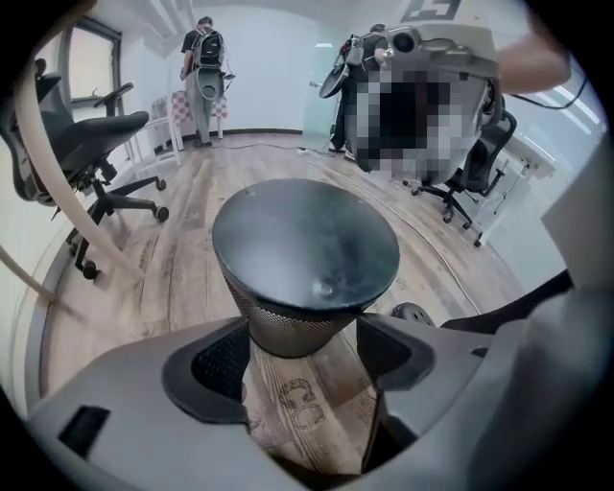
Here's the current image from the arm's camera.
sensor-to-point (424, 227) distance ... 28.8 in.
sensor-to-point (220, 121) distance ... 64.8 in.
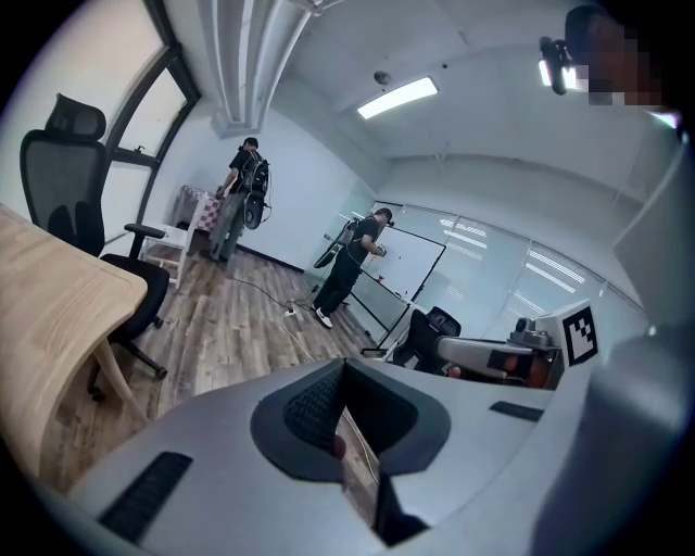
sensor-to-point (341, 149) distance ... 107.0 in.
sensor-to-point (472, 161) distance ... 78.1 in.
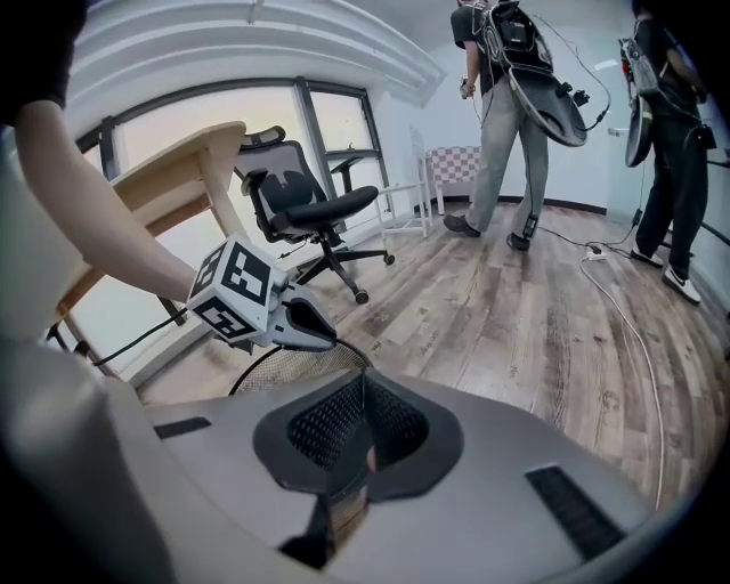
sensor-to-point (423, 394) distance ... 2.8 in.
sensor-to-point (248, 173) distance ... 18.2 in.
